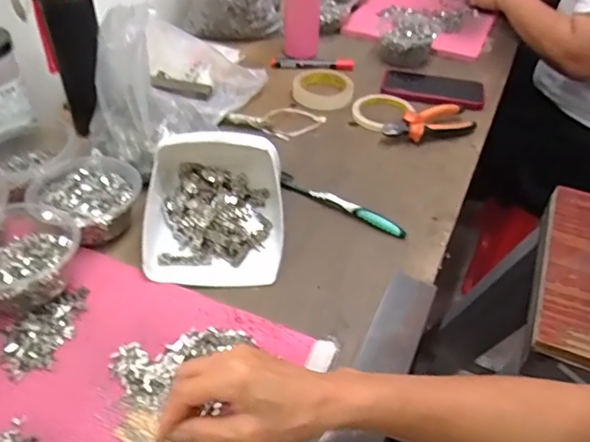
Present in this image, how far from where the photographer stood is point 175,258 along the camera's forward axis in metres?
0.571

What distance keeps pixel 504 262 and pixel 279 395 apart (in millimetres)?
611

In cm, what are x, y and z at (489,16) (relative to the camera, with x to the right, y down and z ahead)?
(40.9, -43.1, 110.8)

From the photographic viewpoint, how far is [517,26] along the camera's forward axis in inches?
42.13

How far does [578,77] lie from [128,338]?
0.919 metres

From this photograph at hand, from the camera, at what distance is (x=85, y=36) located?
2.277 feet

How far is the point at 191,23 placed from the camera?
38.96 inches

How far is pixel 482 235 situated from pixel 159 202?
3.491 ft

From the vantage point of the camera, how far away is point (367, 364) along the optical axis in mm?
496

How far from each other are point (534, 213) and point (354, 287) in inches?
34.46

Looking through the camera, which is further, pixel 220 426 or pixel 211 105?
pixel 211 105

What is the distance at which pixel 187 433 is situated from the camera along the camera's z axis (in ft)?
1.229

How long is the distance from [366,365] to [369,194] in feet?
0.857

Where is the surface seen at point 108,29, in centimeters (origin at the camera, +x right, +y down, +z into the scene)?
(-21.3, -21.8, 60.0)

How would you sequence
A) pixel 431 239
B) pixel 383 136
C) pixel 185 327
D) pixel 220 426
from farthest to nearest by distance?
pixel 383 136 → pixel 431 239 → pixel 185 327 → pixel 220 426

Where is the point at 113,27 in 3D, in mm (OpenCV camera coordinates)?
(-206, -219, 598)

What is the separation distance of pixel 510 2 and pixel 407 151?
0.530 meters

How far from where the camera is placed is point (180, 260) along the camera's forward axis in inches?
22.59

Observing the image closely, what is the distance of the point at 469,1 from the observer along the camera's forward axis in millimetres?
1146

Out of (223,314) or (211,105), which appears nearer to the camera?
(223,314)

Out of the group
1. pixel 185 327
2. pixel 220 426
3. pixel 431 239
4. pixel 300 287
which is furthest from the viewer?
pixel 431 239

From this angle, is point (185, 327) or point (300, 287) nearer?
point (185, 327)

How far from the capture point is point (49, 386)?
18.01 inches
